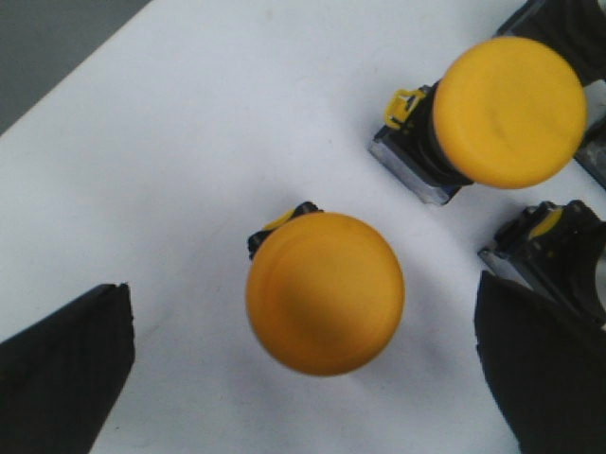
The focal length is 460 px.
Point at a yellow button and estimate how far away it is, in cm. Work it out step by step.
Position in the image: (509, 109)
Endpoints: (456, 167), (563, 60)
Size in the image = sqrt((563 - 456)**2 + (167 - 60)**2) = 151 px
True size ~ 3.8 cm
Distance = focal length * true size / size in the image = 460 * 3.8 / 151 = 11.6 cm
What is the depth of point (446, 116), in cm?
11.7
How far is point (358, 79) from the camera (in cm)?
19.0
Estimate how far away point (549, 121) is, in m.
0.117
